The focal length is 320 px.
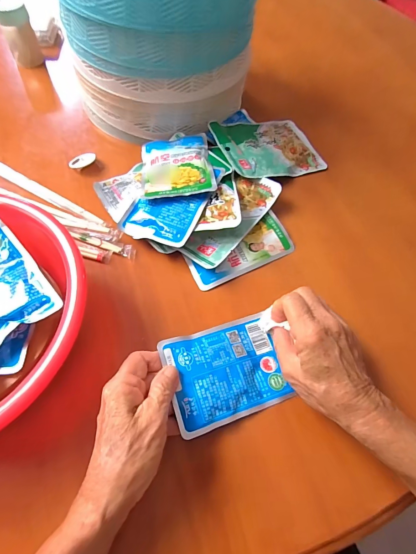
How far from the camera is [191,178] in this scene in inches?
14.95

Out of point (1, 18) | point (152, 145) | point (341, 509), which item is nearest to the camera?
point (341, 509)

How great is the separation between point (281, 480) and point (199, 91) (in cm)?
43.6

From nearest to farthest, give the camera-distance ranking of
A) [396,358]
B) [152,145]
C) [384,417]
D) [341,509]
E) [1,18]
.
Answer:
[384,417]
[341,509]
[396,358]
[152,145]
[1,18]

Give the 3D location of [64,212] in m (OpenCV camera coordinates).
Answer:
(-0.174, -0.078, 0.381)

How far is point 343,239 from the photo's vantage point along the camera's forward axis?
38.9 centimetres

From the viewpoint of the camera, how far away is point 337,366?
252mm

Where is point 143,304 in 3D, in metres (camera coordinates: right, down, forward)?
(-0.069, 0.030, 0.342)

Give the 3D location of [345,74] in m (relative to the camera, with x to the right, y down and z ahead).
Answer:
(0.246, -0.363, 0.566)

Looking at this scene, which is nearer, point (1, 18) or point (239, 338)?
point (239, 338)

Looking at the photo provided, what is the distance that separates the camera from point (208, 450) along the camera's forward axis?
274 millimetres

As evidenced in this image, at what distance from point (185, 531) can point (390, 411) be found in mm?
190

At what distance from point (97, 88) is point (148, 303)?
29.1 centimetres

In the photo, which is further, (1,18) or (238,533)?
(1,18)

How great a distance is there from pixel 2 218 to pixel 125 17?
0.24 m

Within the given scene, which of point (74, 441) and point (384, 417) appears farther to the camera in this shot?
point (74, 441)

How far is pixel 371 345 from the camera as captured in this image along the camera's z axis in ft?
1.10

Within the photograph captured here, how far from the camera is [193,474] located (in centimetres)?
26.7

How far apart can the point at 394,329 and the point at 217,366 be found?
20.2 centimetres

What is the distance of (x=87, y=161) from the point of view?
425 millimetres

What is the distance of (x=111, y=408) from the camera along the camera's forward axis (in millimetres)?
235

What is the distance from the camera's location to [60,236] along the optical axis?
295 mm

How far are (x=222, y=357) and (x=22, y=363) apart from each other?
0.18 metres
